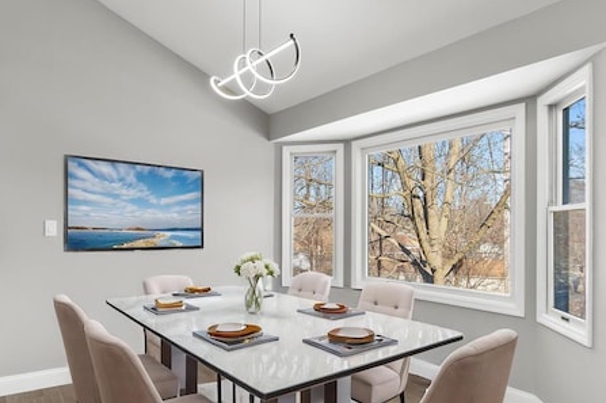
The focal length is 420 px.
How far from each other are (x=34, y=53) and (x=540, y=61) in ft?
11.8

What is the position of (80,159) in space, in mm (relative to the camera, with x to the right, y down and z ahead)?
(-1901, -358, 3407)

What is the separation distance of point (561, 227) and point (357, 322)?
1.68 m

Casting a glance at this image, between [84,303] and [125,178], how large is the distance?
115 cm

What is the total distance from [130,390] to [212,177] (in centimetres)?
316

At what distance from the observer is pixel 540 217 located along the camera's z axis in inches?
121

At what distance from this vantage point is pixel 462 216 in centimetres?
366

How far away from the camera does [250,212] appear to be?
4501 millimetres

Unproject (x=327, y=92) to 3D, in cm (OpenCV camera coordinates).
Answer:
(21, -99, 398)

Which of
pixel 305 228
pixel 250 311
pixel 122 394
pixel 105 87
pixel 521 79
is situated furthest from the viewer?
pixel 305 228

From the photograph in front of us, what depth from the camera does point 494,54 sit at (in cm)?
277

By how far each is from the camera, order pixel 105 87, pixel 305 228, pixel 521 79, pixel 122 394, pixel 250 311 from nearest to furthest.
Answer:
pixel 122 394 < pixel 250 311 < pixel 521 79 < pixel 105 87 < pixel 305 228

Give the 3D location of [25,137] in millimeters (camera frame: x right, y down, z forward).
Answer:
(-2230, -511, 3165)

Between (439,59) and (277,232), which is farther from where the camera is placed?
(277,232)

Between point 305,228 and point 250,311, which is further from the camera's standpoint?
point 305,228

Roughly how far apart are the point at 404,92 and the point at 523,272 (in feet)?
5.14

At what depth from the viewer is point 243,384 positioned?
4.22ft

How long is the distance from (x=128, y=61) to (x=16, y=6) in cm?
91

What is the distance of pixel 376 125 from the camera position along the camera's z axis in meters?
3.98

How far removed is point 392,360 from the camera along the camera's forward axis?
1.58 m

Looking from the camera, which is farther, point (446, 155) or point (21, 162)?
point (446, 155)

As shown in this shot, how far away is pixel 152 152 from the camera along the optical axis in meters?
3.86

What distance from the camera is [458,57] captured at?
2.96 meters
